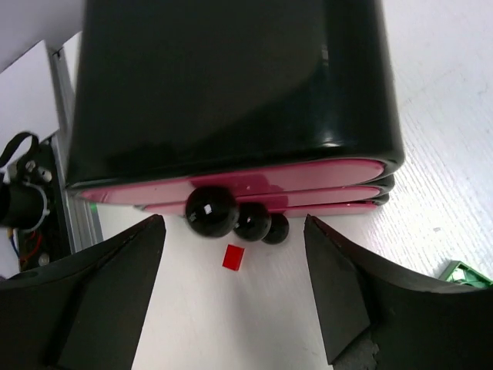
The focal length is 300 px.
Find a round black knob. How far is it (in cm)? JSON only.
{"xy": [211, 208], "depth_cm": 15.8}
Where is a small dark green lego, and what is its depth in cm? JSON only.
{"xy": [457, 273], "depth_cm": 23.2}
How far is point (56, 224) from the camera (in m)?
0.417
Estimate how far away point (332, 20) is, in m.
0.129
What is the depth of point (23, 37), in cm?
51.0
